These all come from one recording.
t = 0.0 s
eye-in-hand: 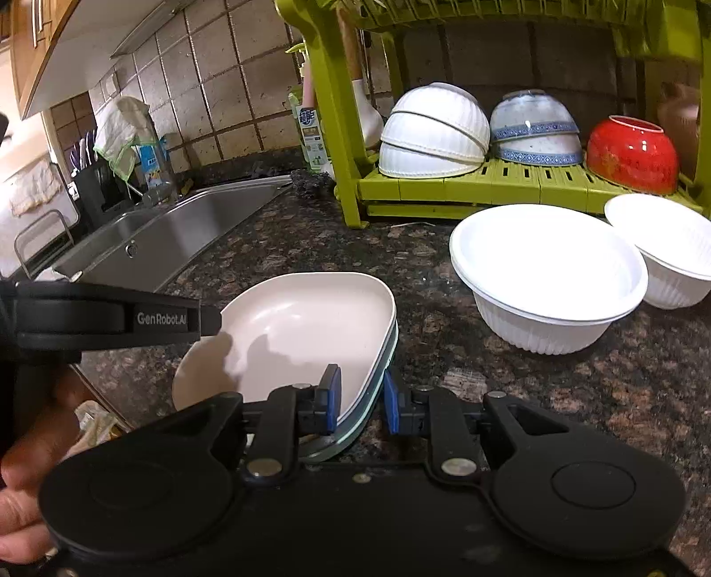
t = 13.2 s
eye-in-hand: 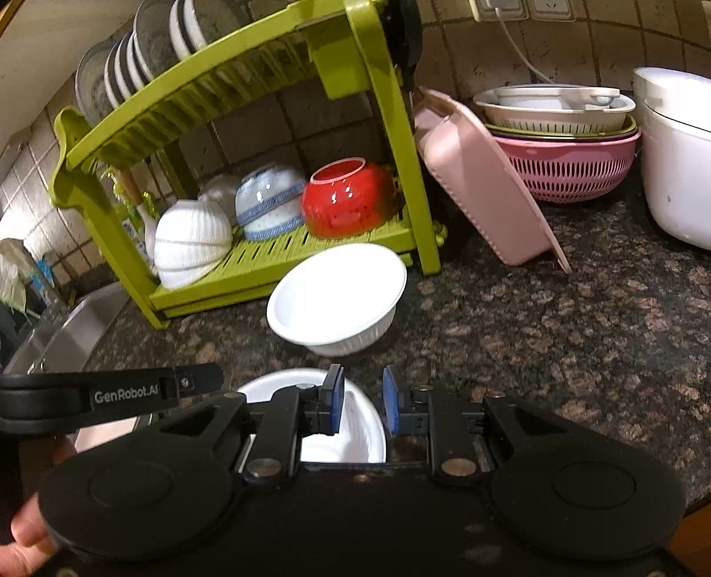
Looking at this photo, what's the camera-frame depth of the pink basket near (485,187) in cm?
26.7
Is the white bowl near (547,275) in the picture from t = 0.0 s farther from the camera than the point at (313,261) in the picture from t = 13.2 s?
no
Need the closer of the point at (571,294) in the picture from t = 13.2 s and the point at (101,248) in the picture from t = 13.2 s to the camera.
point at (571,294) in the picture from t = 13.2 s
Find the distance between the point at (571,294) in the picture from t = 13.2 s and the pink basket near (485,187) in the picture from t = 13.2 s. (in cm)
13.5
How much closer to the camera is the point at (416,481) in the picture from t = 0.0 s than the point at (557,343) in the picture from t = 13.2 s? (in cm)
19.0
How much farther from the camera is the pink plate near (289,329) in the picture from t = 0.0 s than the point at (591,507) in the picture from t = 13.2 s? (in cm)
17.4
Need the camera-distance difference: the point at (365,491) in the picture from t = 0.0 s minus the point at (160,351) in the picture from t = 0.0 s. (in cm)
-21.2
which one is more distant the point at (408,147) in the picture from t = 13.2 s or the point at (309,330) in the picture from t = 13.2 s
point at (309,330) in the picture from t = 13.2 s
